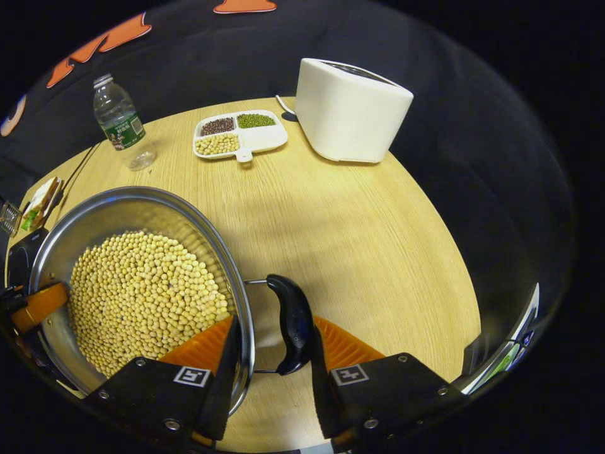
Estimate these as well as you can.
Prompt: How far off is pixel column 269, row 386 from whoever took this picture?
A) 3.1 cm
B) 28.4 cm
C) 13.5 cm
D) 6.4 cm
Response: C

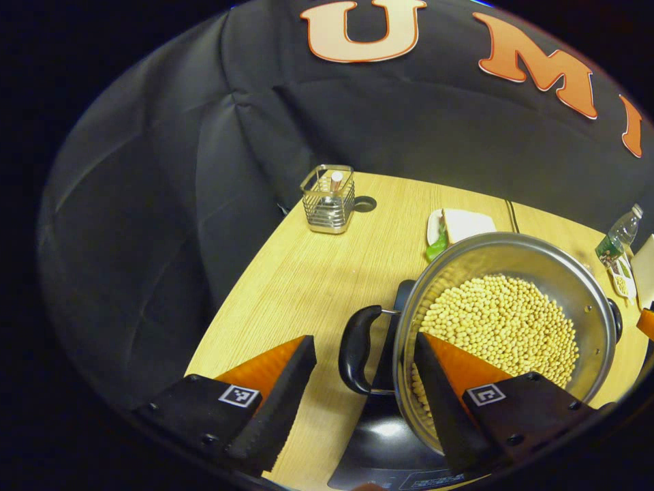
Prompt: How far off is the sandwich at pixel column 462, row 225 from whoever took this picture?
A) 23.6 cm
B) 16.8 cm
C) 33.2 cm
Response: C

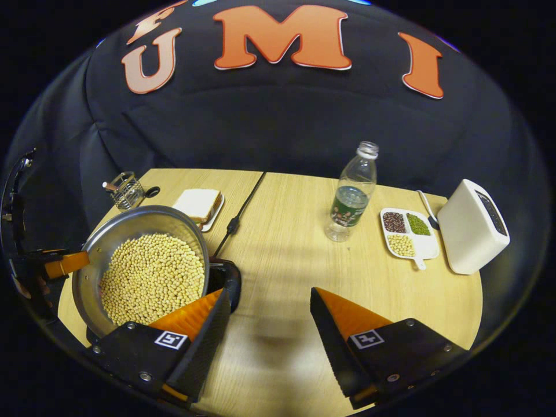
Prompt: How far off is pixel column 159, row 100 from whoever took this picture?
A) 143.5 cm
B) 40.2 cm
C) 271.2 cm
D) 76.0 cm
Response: B

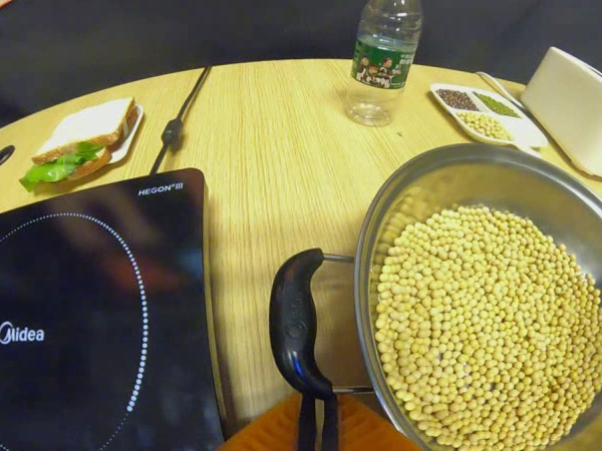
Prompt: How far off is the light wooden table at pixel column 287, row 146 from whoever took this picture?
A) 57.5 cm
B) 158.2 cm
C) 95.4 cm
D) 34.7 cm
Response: D

